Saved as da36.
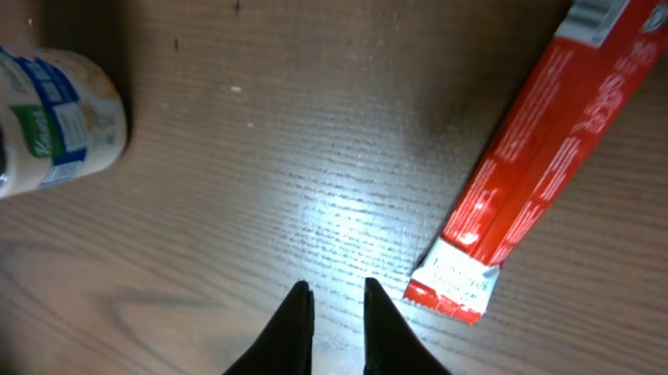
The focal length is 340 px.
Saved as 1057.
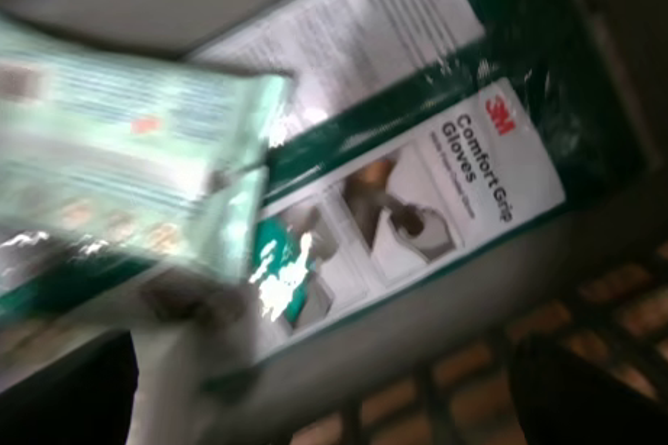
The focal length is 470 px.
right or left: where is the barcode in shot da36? Right.
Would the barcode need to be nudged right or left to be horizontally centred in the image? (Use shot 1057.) Right.
